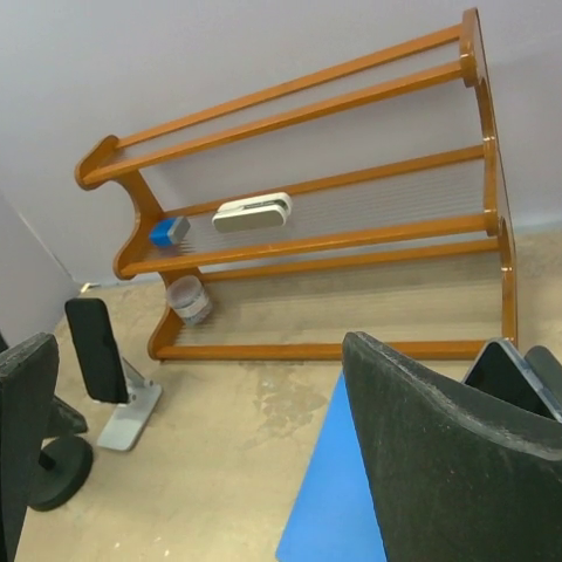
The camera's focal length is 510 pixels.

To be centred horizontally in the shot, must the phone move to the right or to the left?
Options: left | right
left
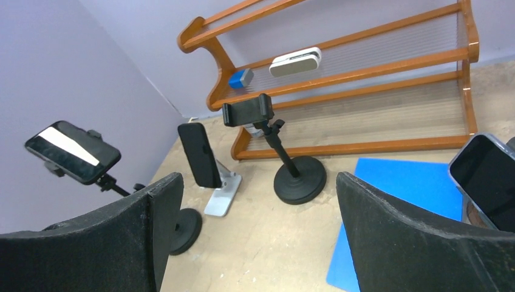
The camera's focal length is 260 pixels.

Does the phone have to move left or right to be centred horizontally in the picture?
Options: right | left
left
